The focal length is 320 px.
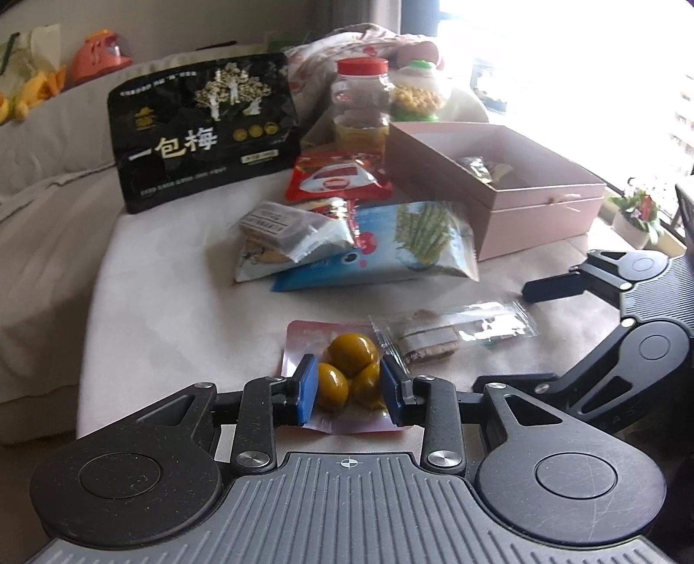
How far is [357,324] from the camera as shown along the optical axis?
21.3 cm

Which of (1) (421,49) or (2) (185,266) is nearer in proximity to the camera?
(2) (185,266)

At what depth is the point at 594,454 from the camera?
0.167 ft

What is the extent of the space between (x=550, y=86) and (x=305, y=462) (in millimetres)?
2793

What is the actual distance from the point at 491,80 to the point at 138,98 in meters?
2.65

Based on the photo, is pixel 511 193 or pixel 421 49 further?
pixel 421 49

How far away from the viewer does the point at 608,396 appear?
0.10 m

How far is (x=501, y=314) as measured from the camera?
0.711 ft

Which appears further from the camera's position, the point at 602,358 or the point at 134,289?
the point at 134,289

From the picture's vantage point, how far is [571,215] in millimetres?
278

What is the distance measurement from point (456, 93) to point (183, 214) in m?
0.47

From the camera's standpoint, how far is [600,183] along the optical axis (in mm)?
269

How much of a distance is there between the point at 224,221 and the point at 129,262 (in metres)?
0.11

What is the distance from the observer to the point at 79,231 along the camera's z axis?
435 mm

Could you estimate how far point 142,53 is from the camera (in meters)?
0.70

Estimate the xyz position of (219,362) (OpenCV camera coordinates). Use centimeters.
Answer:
(-8.1, 4.7, 19.0)

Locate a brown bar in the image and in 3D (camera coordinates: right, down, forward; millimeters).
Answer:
(433, 338), at (52, 32, 191)

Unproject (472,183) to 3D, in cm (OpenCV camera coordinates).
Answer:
(10.3, -8.6, 24.6)
